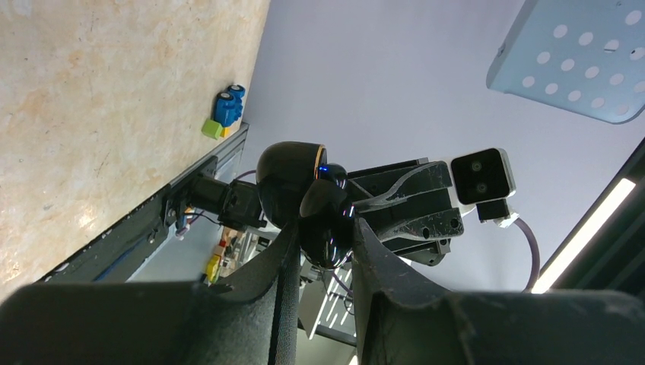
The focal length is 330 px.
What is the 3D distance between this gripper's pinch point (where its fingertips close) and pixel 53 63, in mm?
253

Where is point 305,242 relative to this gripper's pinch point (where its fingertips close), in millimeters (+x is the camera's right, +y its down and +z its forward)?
(-9, 5, -16)

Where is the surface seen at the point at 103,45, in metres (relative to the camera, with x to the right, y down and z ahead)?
(-0.198, -0.121, 0.287)

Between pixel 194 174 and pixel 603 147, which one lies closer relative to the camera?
pixel 194 174

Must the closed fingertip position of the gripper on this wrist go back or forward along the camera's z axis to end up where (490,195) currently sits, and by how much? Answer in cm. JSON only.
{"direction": "forward", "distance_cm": 12.0}

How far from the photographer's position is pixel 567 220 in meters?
0.883

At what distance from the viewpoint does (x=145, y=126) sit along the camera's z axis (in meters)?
0.398

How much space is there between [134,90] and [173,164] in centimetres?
18.5

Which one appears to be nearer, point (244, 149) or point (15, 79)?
point (15, 79)

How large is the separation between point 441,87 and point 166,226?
2.176 feet

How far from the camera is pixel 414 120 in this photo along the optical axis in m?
0.822

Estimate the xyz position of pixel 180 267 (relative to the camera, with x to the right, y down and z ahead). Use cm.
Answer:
(-32.7, 18.8, 72.6)

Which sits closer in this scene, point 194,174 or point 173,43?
point 173,43

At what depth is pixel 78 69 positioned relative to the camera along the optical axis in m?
0.269

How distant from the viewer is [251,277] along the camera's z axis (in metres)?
0.082

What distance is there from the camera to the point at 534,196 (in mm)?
865

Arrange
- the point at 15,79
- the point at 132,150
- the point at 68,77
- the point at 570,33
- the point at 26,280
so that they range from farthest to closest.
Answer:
the point at 570,33 → the point at 132,150 → the point at 26,280 → the point at 68,77 → the point at 15,79

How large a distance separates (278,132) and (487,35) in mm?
547

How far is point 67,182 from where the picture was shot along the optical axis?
30.3 centimetres

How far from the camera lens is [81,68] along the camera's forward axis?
27.2 centimetres

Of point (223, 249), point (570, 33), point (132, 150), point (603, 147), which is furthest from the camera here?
point (223, 249)

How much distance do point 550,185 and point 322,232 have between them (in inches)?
36.43

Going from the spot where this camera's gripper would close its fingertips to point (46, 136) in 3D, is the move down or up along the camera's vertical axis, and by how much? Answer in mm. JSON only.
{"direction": "up", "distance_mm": 56}

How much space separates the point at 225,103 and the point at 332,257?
1.713ft

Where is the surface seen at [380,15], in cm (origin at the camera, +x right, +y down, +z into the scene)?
(11.8, -37.4, 73.2)

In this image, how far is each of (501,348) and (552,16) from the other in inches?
25.53

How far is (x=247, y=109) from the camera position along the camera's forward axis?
861 mm
